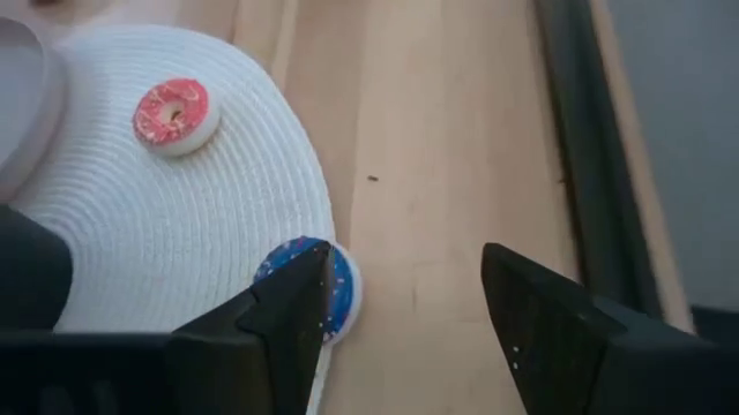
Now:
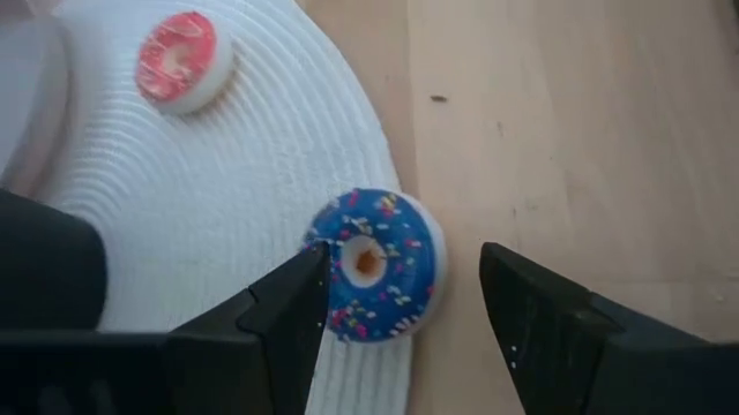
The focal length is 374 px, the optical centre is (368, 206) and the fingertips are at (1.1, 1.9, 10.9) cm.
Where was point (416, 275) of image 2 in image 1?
[337, 303]
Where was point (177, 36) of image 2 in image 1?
[176, 96]
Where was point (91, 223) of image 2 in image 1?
[63, 236]
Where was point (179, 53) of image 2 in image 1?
[175, 109]
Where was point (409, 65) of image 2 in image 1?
[356, 149]
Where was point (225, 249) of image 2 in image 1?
[189, 271]
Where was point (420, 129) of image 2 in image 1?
[357, 199]
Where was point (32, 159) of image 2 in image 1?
[17, 171]
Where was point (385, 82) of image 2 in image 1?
[335, 158]
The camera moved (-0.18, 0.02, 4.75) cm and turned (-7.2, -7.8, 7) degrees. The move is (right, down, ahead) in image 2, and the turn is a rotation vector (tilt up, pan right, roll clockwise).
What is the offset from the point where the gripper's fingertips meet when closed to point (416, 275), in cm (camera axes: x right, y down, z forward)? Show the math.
Match in image 1: (337, 303)
Lens distortion: small
With the camera's turn undone = (337, 303) rotated by (7.2, 7.8, -7) degrees = (397, 254)
Disparity in y = 254 − 275 = -21 px
Pixels from centre = 254 − 206 = 48 px
Depth = (focal length × move down − pixels from centre × move ahead) ÷ disparity = (374 × 0.02 − 48 × 4.75) ÷ (-21) = (7.48 − 228) ÷ (-21) = -220.52 ÷ (-21) = 10.5 cm
Right of the camera = (x − centre x) × depth ÷ focal length = (416 − 368) × 10.5 ÷ 374 = 1.3 cm
Down from the camera = (y − centre y) × depth ÷ focal length = (275 − 206) × 10.5 ÷ 374 = 1.9 cm
From the fingertips = (right, down, depth) − fingertips = (1.3, 1.9, 10.5) − (1.1, 1.9, 10.9) = (0.2, 0.0, -0.4) cm
Between the fingers? yes
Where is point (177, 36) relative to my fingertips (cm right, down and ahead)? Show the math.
Match in image 1: (176, 96)
Lens distortion: small
With the camera's turn undone = (176, 96) rotated by (7.2, 7.8, -7) degrees = (216, 73)
Disparity in x = 216 − 177 = 39 px
Pixels from centre = 216 − 368 = -152 px
Depth = (focal length × move right − pixels from centre × move ahead) ÷ disparity = (374 × (-0.18) − (-152) × 4.75) ÷ 39 = (-67.32 − (-722)) ÷ 39 = 654.68 ÷ 39 = 16.8 cm
Right of the camera = (x − centre x) × depth ÷ focal length = (177 − 368) × 16.8 ÷ 374 = -8.6 cm
Down from the camera = (y − centre y) × depth ÷ focal length = (36 − 206) × 16.8 ÷ 374 = -7.6 cm
From the fingertips = (right, down, depth) − fingertips = (-8.6, -7.6, 16.8) − (1.1, 1.9, 10.9) = (-9.7, -9.5, 5.9) cm
Between the fingers? no
